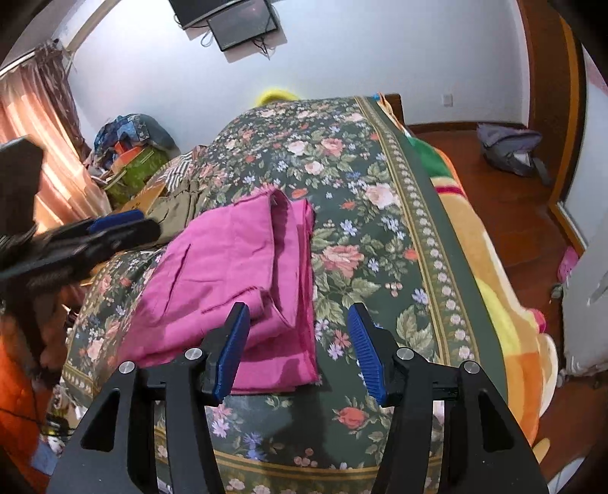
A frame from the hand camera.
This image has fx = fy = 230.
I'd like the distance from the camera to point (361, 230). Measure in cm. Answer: 29.2
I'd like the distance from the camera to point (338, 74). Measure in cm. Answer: 119.0
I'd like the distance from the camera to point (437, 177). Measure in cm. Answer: 34.7
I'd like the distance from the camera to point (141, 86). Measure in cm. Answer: 115.4
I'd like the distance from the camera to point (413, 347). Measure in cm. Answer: 17.6
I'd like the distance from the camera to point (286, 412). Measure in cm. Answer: 13.4
